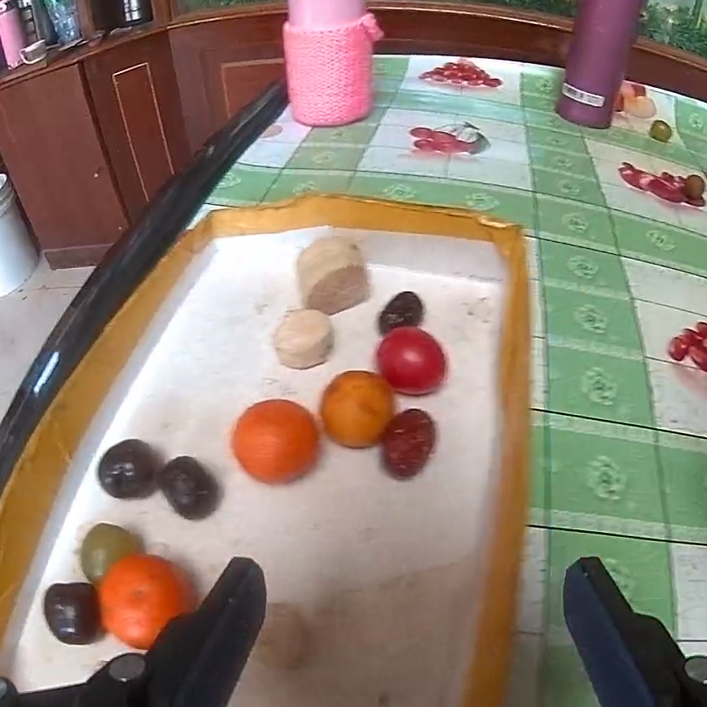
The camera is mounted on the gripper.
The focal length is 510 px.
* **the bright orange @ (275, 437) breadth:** 3.4 cm
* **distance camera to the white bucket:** 123.3 cm
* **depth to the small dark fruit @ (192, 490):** 18.8 cm
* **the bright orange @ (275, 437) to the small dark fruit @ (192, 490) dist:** 4.1 cm
